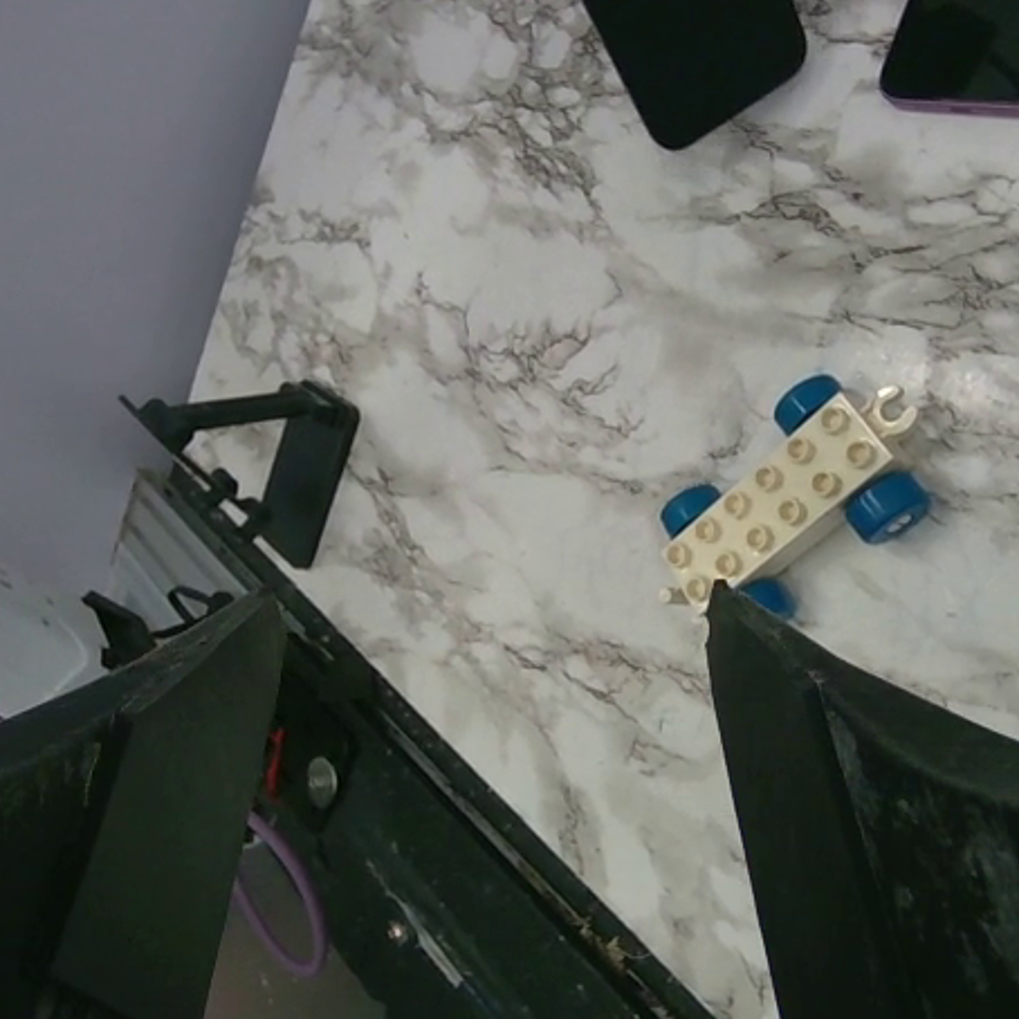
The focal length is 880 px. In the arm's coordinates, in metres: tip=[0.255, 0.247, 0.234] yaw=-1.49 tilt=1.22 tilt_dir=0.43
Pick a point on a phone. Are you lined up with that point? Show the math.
Phone: at (999, 30)
Going straight down, the gripper lands at: (943, 642)
Error right in the image: about 0.048 m
Error up in the image: about 0.209 m
Image right, in the arm's axes = (cos(yaw), sin(yaw)) = (cos(-1.49), sin(-1.49)) = (0.081, -0.997)
Image up, in the arm's axes = (-sin(yaw), cos(yaw)) = (0.997, 0.081)
Move = error right * image right + error up * image up = 0.048 * (0.081, -0.997) + 0.209 * (0.997, 0.081) = (0.212, -0.031) m
Goal = tip + move = (0.255, 0.247) + (0.212, -0.031) = (0.467, 0.216) m
Distance to move = sqrt(0.212^2 + (-0.031)^2) = 0.214 m
Lined up (within 0.02 m)? 0.214 >= 0.02, so no
